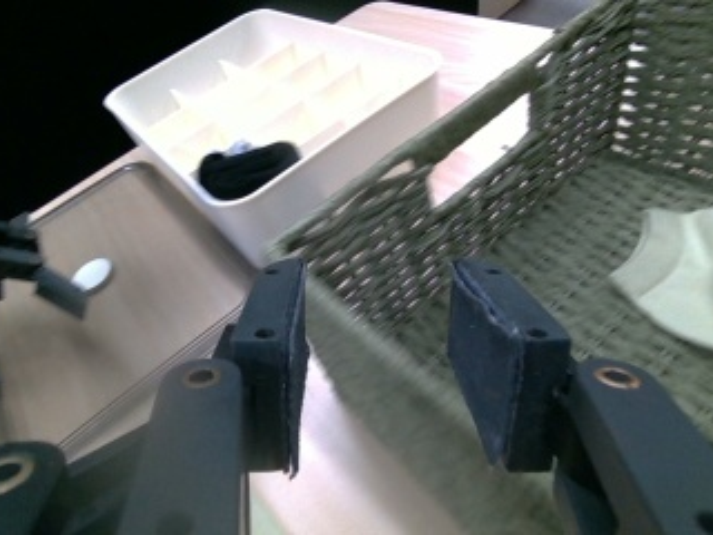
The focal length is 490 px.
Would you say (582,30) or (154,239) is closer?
(582,30)

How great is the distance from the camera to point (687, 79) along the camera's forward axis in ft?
0.917

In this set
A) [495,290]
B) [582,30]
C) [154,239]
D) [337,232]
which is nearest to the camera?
[495,290]

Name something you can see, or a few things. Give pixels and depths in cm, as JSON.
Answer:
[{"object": "green wicker basket", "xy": [399, 210], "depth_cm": 23.1}, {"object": "dark sock", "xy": [248, 168], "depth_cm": 30.7}, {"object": "white divided box", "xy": [277, 90], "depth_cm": 47.2}]

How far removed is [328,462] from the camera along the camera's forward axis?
25.1 centimetres

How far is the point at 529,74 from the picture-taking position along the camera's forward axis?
0.804ft

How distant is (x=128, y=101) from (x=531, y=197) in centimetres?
40.0

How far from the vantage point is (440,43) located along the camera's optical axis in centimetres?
52.2

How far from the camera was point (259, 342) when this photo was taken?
6.8cm

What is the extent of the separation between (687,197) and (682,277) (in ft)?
0.228

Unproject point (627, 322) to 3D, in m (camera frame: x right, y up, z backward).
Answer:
(0.140, -0.028, -0.257)

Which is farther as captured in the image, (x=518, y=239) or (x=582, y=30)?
(x=518, y=239)

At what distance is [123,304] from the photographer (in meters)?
0.372

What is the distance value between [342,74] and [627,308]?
0.983 ft

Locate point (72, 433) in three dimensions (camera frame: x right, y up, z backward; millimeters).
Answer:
(-183, -107, -302)

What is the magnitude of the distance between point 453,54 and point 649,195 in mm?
272

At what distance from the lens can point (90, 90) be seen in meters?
1.154

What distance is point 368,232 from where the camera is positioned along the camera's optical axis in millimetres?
224
